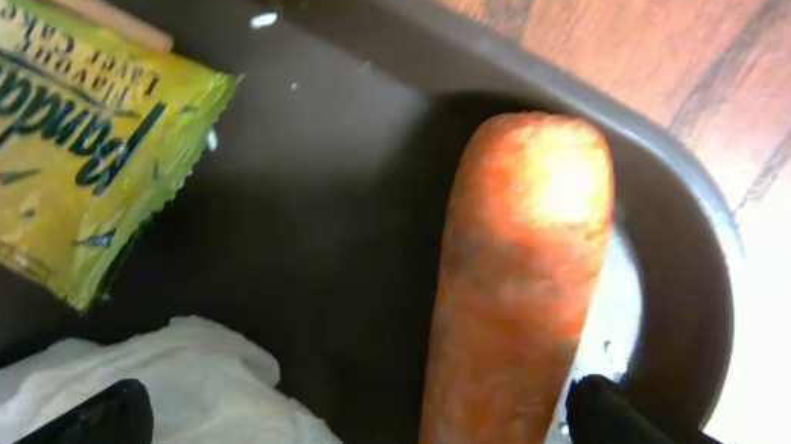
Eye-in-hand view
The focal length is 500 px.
Operator: Which way and how far, horizontally and vertically, to line the fingers up with the black tray at pixel column 288, row 250? Reply in plain English.
Robot: Before approaching the black tray at pixel column 288, row 250, the arm must first move 0.6 inches left and 0.7 inches up.
Operator: left/right + up/down from the tool axis to the carrot at pixel column 528, row 221
Reply in plain English.
Robot: To center the carrot at pixel column 528, row 221 on the tool axis, the gripper moves 1.1 inches right and 1.5 inches up.
Operator: i need the depth for the carrot at pixel column 528, row 221
Reply in plain English.
Robot: In camera coordinates, the carrot at pixel column 528, row 221 has a depth of 3.2 inches.
Operator: Let me know the depth of the black tray at pixel column 288, row 250. Reply in plain English.
Robot: The depth of the black tray at pixel column 288, row 250 is 4.5 inches.
